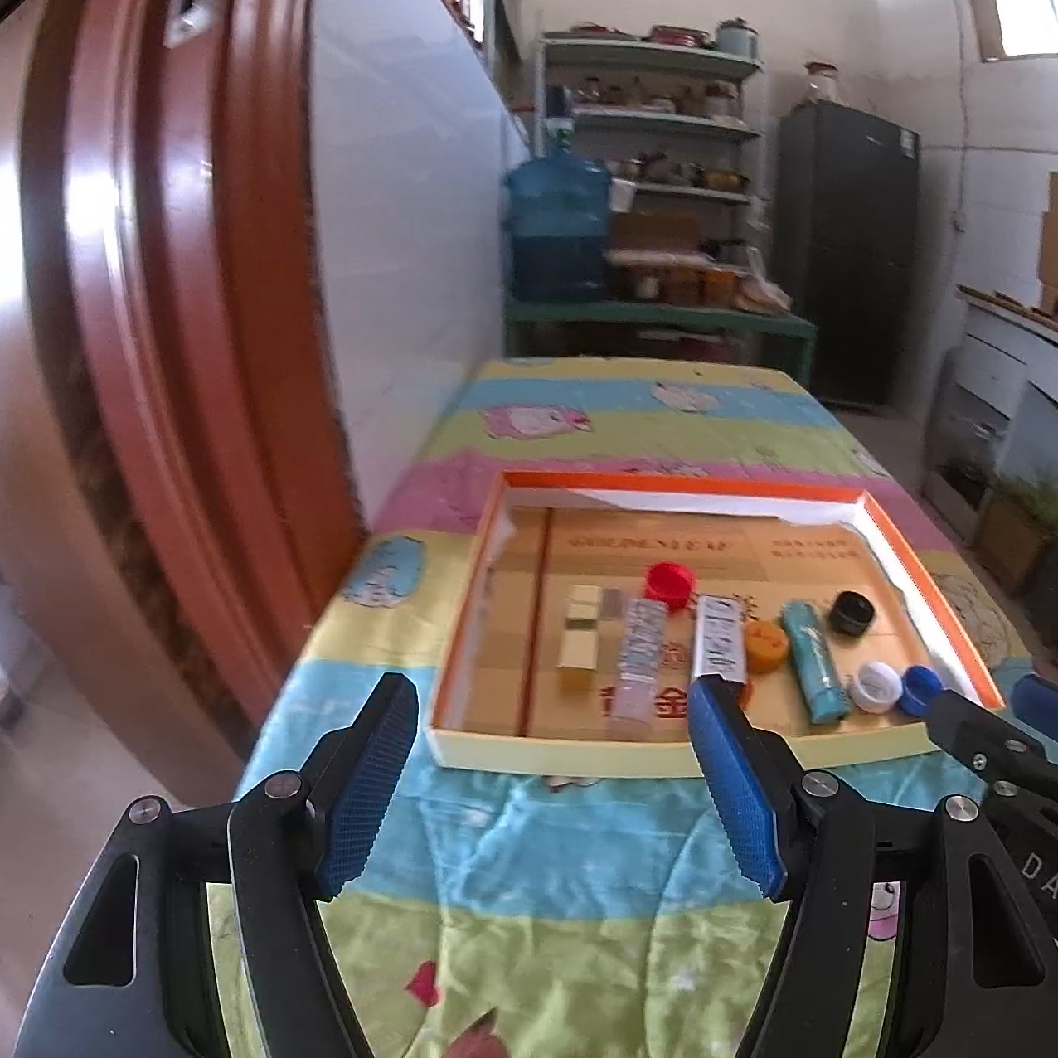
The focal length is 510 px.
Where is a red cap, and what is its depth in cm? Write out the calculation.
Position in the image: (669, 584)
Edges: (647, 572), (690, 597)
Apparent size = sqrt((690 - 647)^2 + (597 - 572)^2) = 50 px
Physical size: about 3.0 cm
Distance = focal length * physical size / apparent size = 510 * 3.0 / 50 = 30.6 cm
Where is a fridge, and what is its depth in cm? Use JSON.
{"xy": [848, 168], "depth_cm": 146.4}
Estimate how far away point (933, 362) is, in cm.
177.0
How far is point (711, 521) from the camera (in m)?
0.381
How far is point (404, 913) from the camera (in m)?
0.160
